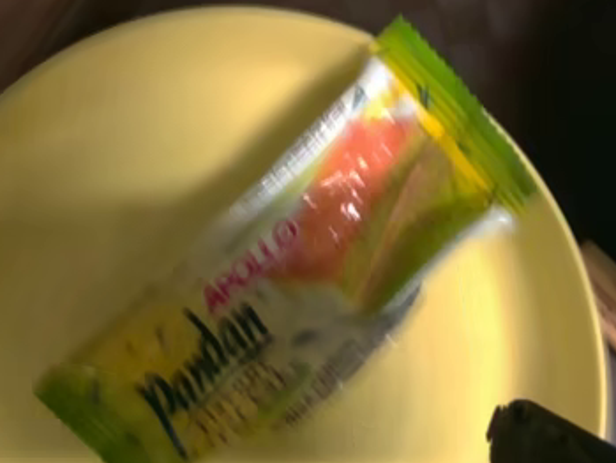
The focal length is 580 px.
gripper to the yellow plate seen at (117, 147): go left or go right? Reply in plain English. I'm going with left.
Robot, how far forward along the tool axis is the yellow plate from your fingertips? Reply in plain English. That'd be 9.2 centimetres.
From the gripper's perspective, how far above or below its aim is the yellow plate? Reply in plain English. Nudge it 1.9 centimetres up.
